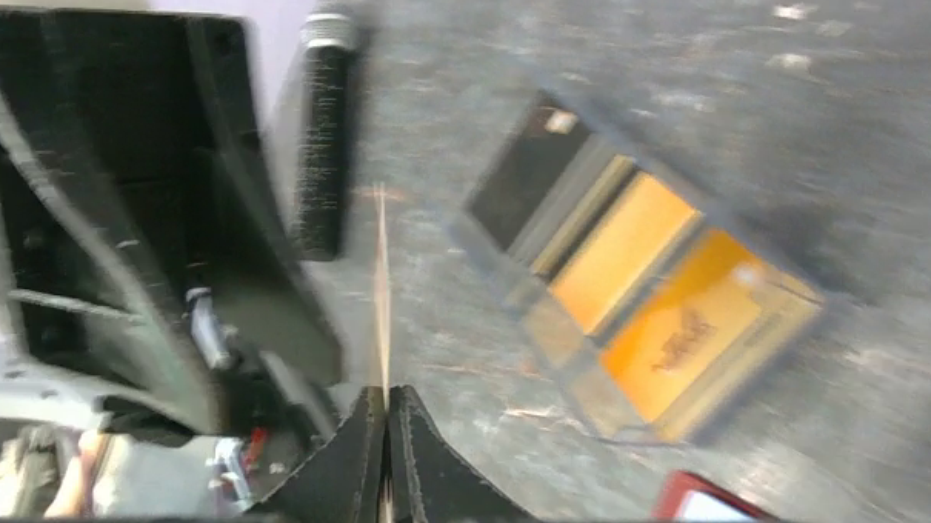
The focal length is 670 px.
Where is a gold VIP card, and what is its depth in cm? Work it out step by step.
Pixel: (659, 305)
Edges: (546, 364), (692, 190)
Size in the image = √((692 - 546)² + (364 - 190)²) = 227 px
Physical size ≈ 11.8 cm
Depth = focal length × physical size / size in the image = 670 × 11.8 / 227 = 34.8 cm
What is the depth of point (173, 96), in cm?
21.2
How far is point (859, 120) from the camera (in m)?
0.269
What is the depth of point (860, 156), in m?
0.266
